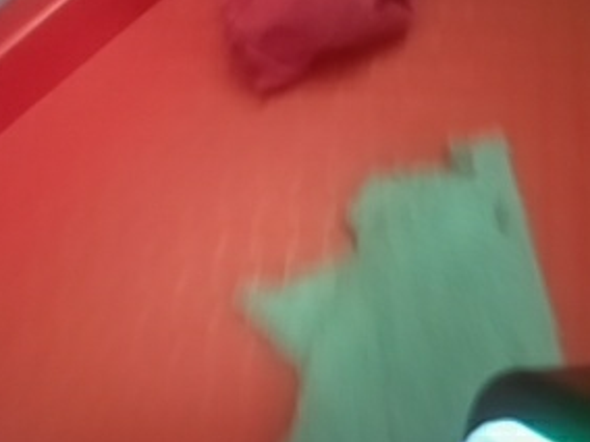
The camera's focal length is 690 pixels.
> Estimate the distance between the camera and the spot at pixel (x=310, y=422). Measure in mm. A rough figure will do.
Its depth is about 155 millimetres.
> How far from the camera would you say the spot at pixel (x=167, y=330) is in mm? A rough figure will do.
162 millimetres or so.
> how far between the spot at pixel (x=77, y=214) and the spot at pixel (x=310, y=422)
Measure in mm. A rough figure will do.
About 76 millimetres, straight-line.
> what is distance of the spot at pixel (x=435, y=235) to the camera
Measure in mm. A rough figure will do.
The camera is 159 millimetres from the spot at pixel (x=435, y=235).
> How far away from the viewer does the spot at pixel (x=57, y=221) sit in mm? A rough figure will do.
169 millimetres, roughly.
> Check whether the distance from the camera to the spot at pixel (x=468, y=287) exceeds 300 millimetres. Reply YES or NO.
NO
